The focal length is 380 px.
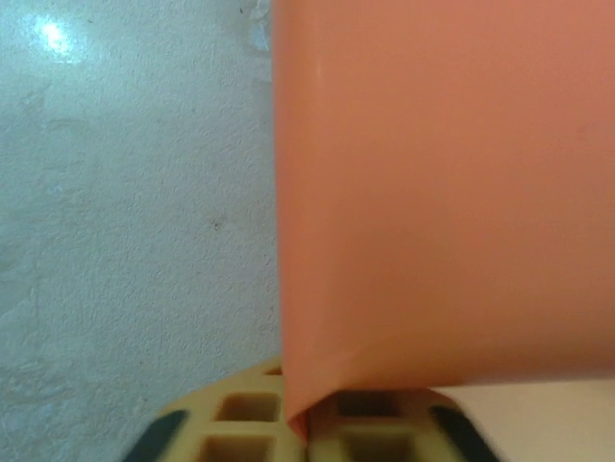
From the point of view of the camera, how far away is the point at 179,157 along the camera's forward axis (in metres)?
0.129

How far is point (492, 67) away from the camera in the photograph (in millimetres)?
61

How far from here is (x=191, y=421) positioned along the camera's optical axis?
0.202ft

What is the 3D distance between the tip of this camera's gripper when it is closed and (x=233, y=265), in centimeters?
4.3

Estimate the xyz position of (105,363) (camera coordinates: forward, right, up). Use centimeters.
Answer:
(11.6, -6.2, -4.2)

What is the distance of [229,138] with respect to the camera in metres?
0.130

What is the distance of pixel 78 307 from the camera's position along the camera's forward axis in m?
0.119

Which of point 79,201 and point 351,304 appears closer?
point 351,304

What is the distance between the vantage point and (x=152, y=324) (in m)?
0.118

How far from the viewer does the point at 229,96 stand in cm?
13.3

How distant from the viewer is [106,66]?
0.136 metres

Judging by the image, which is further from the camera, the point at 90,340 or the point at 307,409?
the point at 90,340

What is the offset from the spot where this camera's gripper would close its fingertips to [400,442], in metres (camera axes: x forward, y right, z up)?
(-0.035, 0.015, 0.000)

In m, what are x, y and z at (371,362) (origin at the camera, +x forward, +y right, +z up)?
(0.056, 0.010, -0.020)

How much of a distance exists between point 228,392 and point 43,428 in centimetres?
8.2

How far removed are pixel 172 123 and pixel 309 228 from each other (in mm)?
93

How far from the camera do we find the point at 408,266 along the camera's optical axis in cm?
5.7

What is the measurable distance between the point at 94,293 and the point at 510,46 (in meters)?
0.128

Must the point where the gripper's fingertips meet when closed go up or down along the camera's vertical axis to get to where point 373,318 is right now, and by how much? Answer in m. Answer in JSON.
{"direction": "up", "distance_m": 0.021}

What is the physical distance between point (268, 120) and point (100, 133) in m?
0.059

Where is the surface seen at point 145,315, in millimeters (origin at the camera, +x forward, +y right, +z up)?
(119, -50, -27)

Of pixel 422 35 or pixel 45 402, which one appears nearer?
pixel 422 35

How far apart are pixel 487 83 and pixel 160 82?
0.374 feet

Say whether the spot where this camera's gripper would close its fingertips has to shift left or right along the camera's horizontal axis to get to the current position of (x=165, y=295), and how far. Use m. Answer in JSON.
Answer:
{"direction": "left", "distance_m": 0.045}

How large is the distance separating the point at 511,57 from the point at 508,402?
101mm
